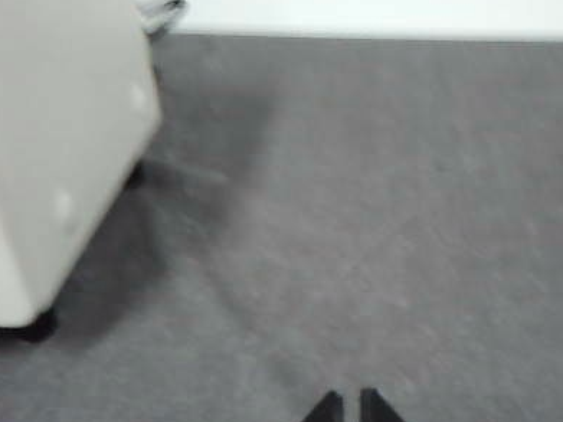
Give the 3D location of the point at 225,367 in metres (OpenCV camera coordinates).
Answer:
(-0.025, 0.069, 0.286)

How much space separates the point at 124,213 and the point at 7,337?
0.364ft

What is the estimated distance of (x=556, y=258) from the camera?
34.4cm

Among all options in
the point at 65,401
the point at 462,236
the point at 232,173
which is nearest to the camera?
the point at 65,401

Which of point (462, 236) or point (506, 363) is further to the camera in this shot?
point (462, 236)

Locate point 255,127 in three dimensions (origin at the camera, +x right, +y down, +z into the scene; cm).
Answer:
(-1.9, -6.3, 50.0)

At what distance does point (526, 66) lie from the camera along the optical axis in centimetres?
60.6

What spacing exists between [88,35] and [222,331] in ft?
0.499

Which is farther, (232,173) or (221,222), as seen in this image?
(232,173)

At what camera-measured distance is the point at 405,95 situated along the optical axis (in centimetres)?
54.9

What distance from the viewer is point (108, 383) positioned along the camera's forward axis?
282 millimetres

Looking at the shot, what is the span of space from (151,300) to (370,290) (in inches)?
4.31

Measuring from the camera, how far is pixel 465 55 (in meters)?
0.637

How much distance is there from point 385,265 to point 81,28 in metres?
0.186

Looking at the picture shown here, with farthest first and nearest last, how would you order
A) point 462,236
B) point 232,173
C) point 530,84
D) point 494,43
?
point 494,43
point 530,84
point 232,173
point 462,236

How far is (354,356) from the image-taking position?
0.288 metres

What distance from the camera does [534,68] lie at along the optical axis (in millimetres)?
601

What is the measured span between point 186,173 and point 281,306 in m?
0.153

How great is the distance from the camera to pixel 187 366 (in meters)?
0.288

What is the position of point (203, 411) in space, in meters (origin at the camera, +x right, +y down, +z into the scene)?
(-0.032, 0.082, 0.266)

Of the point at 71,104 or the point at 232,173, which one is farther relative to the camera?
the point at 232,173

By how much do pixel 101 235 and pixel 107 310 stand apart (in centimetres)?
6.8

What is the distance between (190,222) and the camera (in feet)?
1.272
